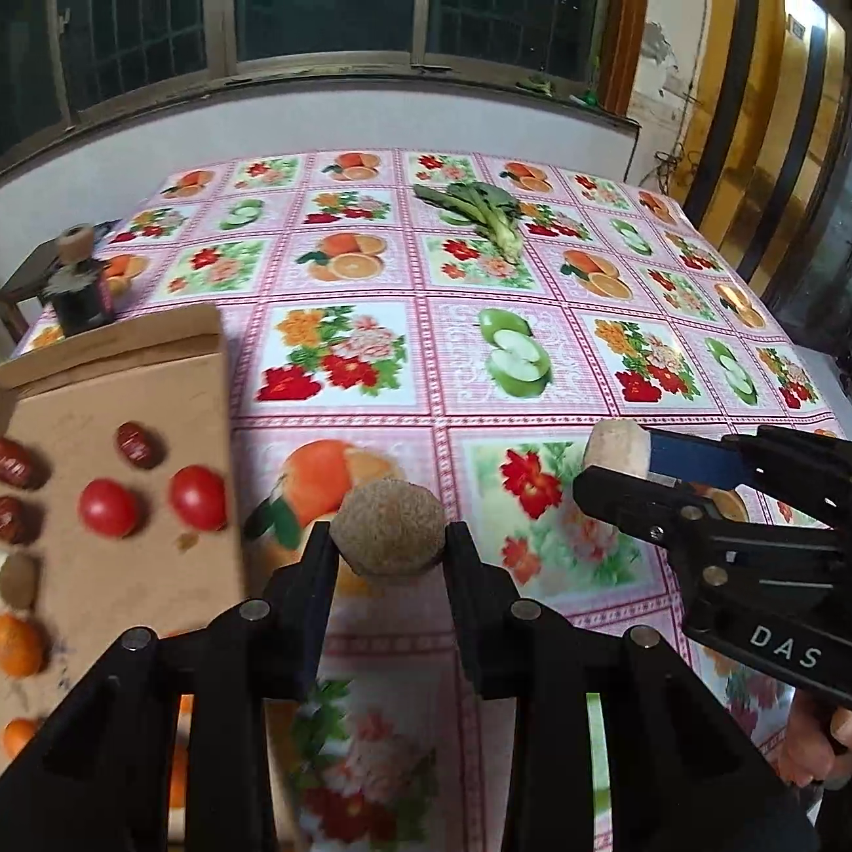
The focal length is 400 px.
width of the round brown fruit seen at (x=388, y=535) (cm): 3
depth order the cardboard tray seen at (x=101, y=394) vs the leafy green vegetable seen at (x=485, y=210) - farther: leafy green vegetable
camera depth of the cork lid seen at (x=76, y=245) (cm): 22
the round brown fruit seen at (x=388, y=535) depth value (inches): 4
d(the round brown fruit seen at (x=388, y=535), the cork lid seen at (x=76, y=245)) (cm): 31
